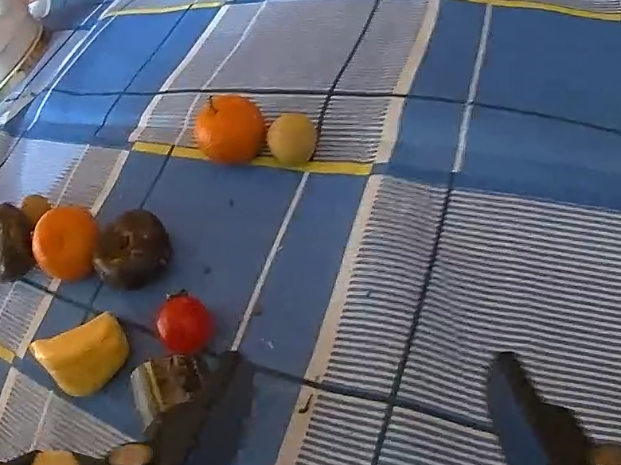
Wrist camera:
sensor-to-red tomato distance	20.0 cm
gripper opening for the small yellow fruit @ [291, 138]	2.7 cm
